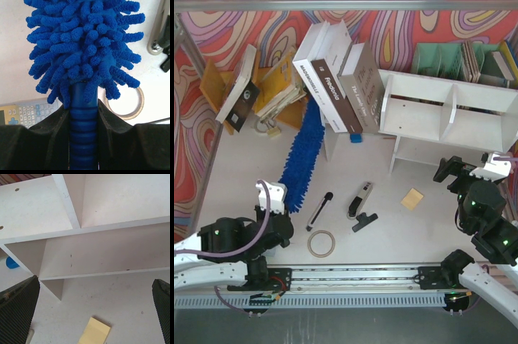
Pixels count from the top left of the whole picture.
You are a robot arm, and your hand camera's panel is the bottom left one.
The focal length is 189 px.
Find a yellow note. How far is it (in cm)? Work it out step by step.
Location: (93, 338)
Edges: (82, 333), (103, 343)
Apparent size = √((103 − 82)² + (343 − 333)²) = 23 px
Real size ≈ 5.1 cm
Distance = focal length × real size ÷ apparent size = 189 × 5.1 ÷ 23 = 41.9 cm
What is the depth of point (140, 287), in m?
0.455
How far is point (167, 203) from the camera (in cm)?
24.6
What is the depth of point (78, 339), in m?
0.419
